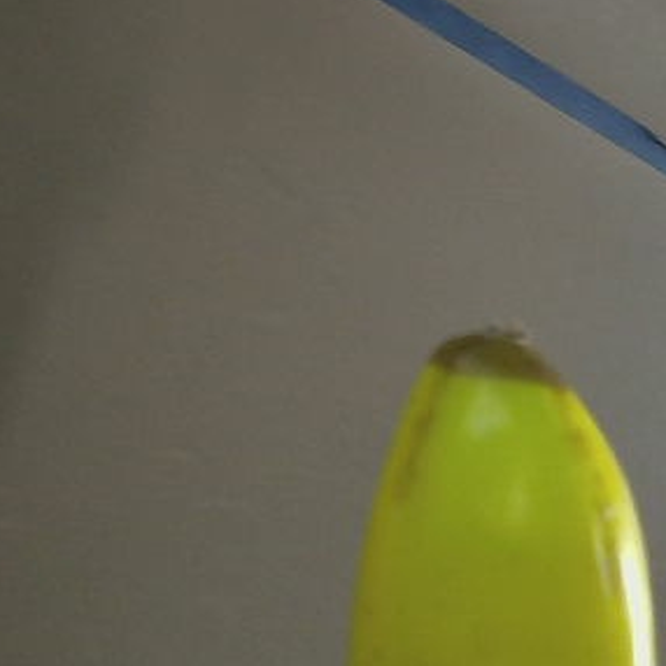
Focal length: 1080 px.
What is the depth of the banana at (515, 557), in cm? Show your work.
Real size ≈ 3.8 cm
Edges: (362, 557), (643, 557)
Apparent size = 643 - 362 = 281 px
Depth = focal length * real size / apparent size = 1080 * 3.8 / 281 = 14.6 cm
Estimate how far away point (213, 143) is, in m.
0.29
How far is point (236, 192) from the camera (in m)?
0.29
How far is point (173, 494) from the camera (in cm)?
28.4
